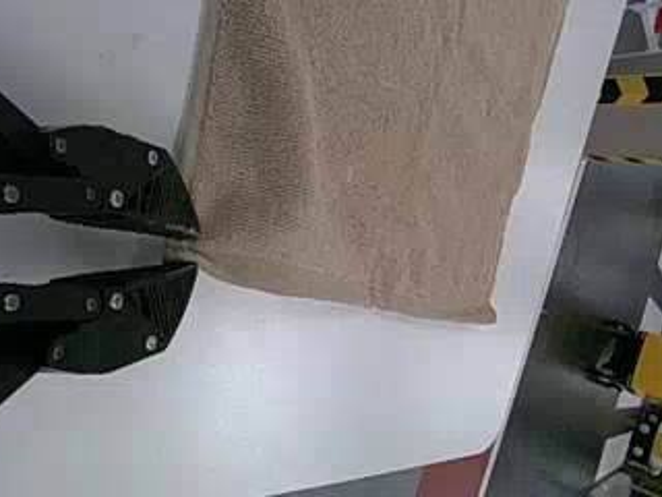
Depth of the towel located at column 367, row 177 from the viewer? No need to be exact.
29cm

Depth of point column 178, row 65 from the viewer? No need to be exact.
21cm

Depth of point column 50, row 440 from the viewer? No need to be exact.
19cm

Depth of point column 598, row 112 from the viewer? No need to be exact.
217cm

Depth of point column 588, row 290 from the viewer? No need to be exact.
356cm

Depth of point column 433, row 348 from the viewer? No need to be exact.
38cm

